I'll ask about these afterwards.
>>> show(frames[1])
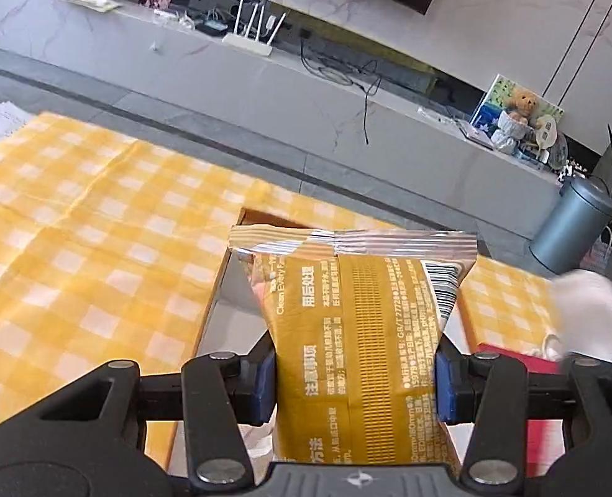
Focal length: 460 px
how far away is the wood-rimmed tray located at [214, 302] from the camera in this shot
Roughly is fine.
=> Approximately 17 inches
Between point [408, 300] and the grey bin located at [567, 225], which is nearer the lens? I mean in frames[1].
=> Point [408, 300]
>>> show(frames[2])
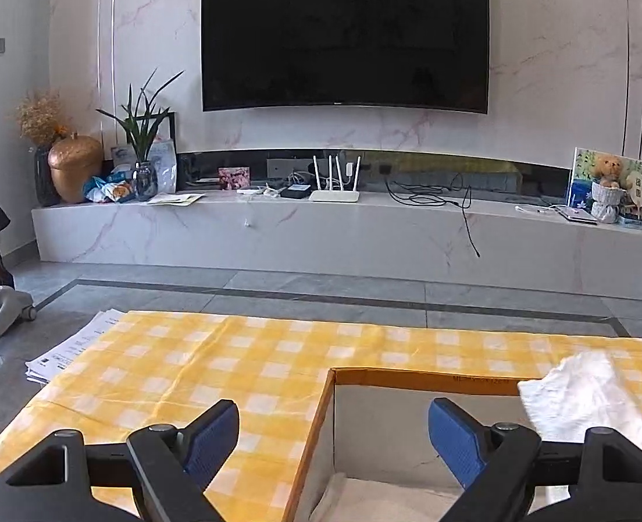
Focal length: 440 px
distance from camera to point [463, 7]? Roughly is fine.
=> Approximately 55 inches
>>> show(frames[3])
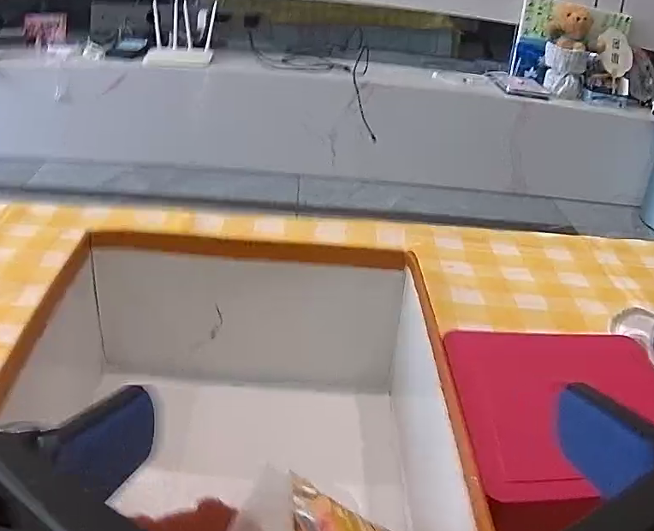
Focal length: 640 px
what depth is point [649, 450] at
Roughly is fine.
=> Approximately 4 inches
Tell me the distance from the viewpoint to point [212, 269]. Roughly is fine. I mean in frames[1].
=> Approximately 19 inches
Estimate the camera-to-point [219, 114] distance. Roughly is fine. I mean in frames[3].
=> Approximately 67 inches
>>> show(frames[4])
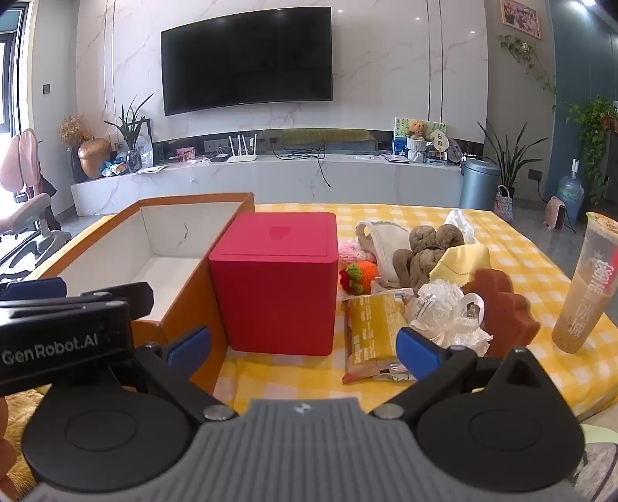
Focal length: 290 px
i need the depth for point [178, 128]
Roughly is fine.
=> Approximately 72 inches
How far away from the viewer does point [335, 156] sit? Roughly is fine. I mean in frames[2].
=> Approximately 71 inches
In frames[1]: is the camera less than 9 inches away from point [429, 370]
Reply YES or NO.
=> YES
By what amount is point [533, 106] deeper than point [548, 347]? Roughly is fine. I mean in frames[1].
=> Approximately 51 inches
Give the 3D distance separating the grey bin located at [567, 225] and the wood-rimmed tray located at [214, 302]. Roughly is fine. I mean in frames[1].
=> Approximately 67 inches
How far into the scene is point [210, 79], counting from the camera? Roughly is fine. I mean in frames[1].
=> Approximately 64 inches
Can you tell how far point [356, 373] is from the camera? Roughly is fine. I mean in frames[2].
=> Approximately 11 inches
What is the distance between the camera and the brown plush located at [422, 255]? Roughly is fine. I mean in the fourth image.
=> Approximately 14 inches
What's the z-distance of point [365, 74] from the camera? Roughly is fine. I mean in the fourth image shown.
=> Approximately 62 inches
